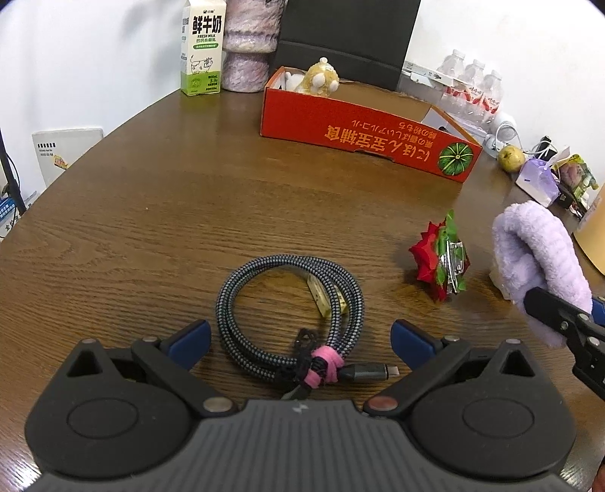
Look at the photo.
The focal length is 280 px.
Comparing the surface at (345,448) with the surface at (452,221), the object at greater depth is the surface at (452,221).
The surface at (62,234) is at a depth of 18.7 centimeters.
Of the surface at (442,120) and the surface at (485,329), the one with the larger depth is the surface at (442,120).
The camera sees the surface at (203,399) at a depth of 6.1 centimeters.
In this image, the depth of the surface at (206,291) is roughly 18.0 centimeters.
Taking depth into account, the surface at (485,329) and the surface at (452,221) are 9.6 centimeters apart.
